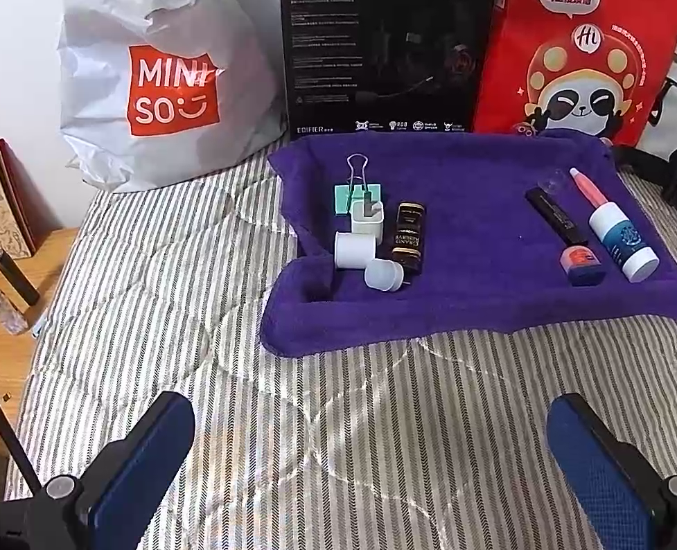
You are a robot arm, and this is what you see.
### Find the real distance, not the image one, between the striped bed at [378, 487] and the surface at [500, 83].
About 39.3 cm apart.

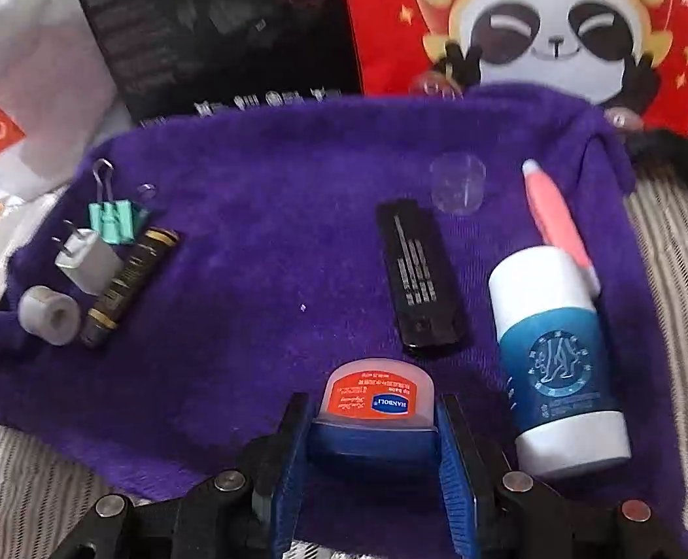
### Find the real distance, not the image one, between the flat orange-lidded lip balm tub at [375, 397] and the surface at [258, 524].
About 5.1 cm apart.

